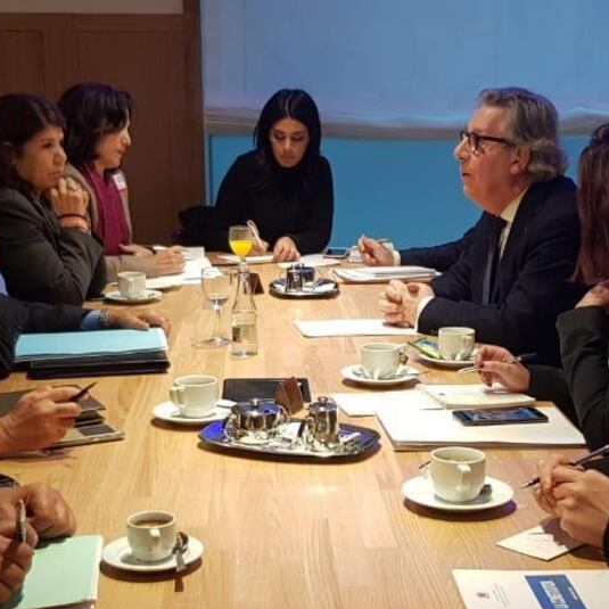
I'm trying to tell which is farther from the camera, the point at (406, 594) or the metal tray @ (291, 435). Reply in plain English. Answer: Between the point at (406, 594) and the metal tray @ (291, 435), the one lying at greater depth is the metal tray @ (291, 435).
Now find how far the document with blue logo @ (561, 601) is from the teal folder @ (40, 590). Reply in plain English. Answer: The vector from the teal folder @ (40, 590) to the document with blue logo @ (561, 601) has a length of 0.58 m.
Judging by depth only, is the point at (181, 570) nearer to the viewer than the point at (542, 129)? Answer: yes
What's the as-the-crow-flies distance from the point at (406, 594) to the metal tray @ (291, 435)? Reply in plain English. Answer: Straight-line distance, the point at (406, 594) to the metal tray @ (291, 435): 0.58 m.
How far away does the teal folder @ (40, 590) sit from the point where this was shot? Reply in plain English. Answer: Relative to the camera, the teal folder @ (40, 590) sits at a depth of 1.94 m.
